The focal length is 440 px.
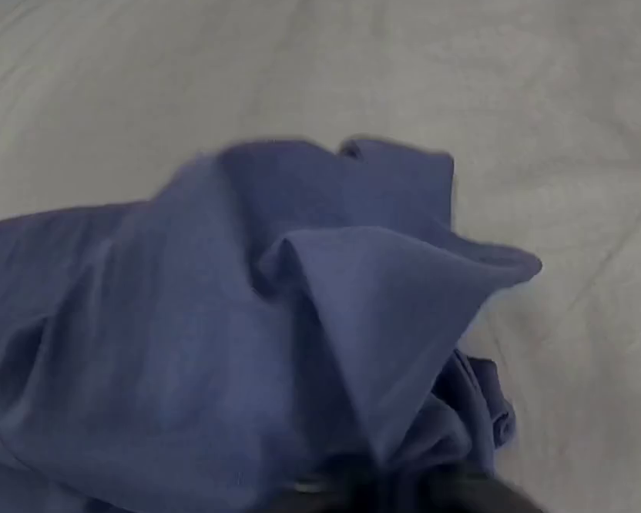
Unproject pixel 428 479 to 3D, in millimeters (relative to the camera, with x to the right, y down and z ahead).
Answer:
(22, 49, 85)

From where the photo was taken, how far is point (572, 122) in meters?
0.211

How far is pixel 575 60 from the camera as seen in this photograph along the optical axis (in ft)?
0.783

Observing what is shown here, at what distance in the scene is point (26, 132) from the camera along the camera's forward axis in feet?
1.078

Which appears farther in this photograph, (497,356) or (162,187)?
(162,187)

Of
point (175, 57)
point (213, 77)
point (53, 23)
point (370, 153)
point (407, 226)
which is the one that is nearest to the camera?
point (407, 226)

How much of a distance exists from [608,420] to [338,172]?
0.163 metres

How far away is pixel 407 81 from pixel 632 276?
0.570 feet

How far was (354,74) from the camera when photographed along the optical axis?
10.55 inches

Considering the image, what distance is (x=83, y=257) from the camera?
0.230 m

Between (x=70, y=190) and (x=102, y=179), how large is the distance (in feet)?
0.089

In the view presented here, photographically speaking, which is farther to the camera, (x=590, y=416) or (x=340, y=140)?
(x=340, y=140)

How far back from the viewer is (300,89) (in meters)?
0.269

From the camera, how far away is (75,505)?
0.154 m

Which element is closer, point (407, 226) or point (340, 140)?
point (407, 226)

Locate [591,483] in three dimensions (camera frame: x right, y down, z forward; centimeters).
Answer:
(9.5, 8.3, 12.3)

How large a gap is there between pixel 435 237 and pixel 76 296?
17.5 centimetres

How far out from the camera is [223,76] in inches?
11.69

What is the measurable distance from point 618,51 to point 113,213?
0.349 meters

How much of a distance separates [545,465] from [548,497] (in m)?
0.012

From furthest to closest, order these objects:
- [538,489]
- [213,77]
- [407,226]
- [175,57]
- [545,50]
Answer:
1. [175,57]
2. [213,77]
3. [545,50]
4. [407,226]
5. [538,489]

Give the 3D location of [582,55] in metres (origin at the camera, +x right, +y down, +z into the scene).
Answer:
(0.172, -0.139, 0.240)

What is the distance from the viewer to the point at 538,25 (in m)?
0.266
